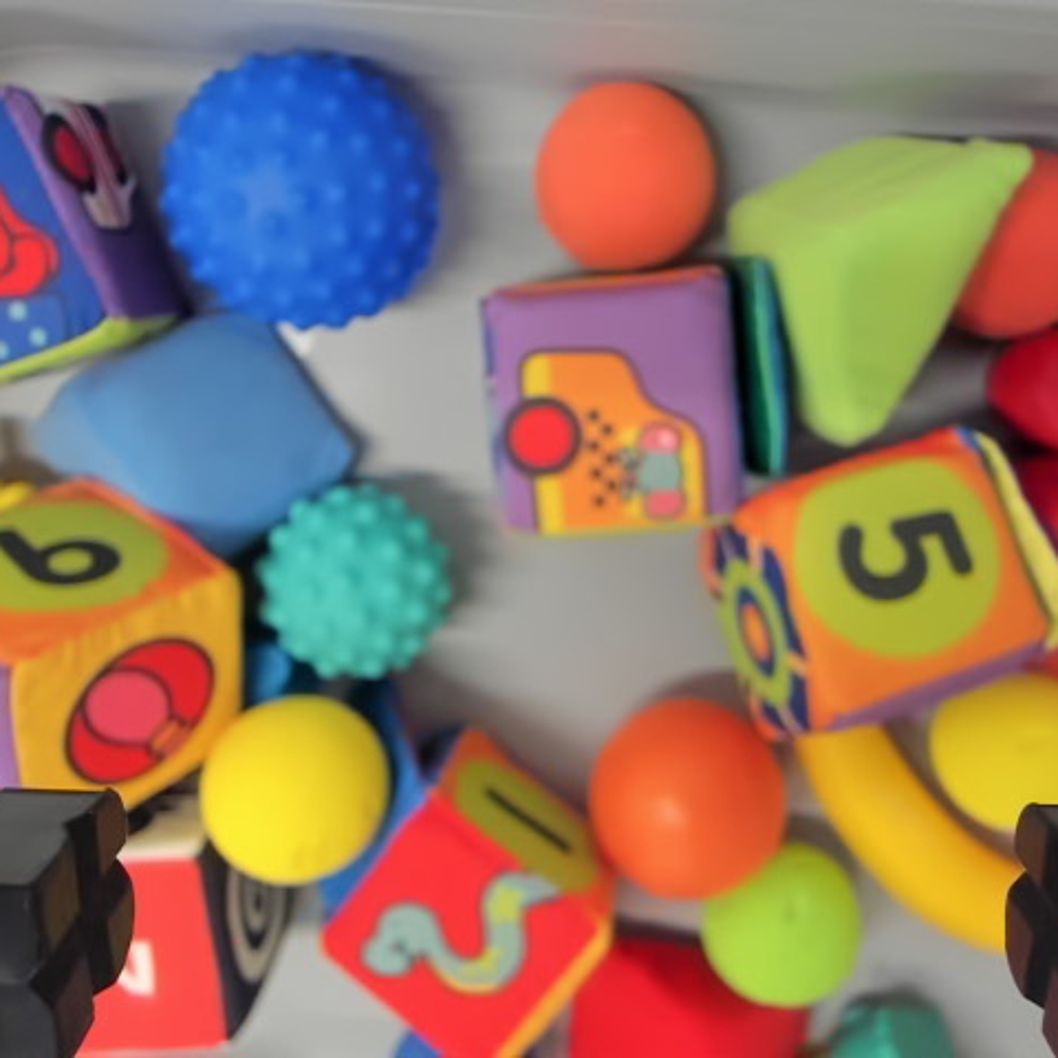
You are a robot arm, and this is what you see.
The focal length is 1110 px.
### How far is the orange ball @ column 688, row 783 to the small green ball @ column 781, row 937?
73 mm

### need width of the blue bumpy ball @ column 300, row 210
82 mm

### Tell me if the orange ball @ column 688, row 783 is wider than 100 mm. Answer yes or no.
No

